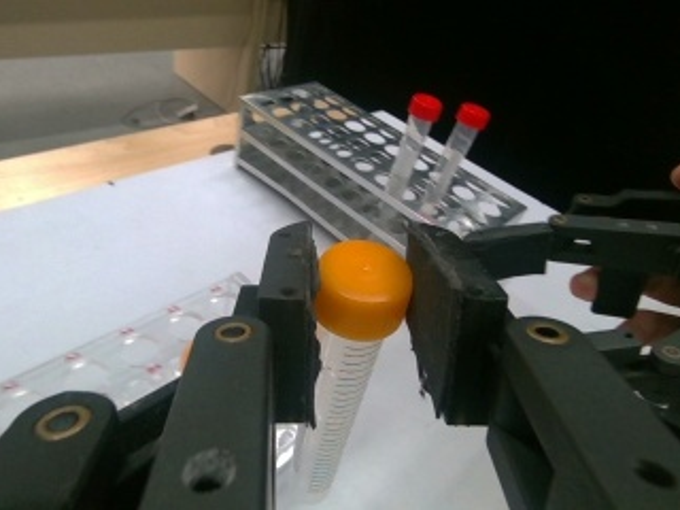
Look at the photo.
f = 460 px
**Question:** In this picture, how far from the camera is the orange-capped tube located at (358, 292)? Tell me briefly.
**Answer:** Its depth is about 10.0 cm.

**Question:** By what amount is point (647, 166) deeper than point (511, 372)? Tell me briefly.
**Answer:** It's 84.7 cm deeper.

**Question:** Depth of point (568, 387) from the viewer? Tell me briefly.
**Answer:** 6.1 cm, roughly.

